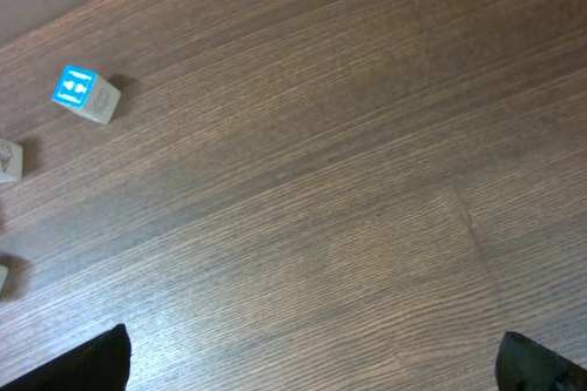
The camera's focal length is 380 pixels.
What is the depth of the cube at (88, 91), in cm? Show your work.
Real size ≈ 3.3 cm
Edges: (77, 114), (97, 75)
Size in pixels = √((97 − 77)² + (114 − 75)²) = 44 px
Distance from the camera = focal length × real size ÷ size in pixels = 380 × 3.3 ÷ 44 = 28.5 cm
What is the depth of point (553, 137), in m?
0.26
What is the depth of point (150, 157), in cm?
30.1
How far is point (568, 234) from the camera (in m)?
0.24
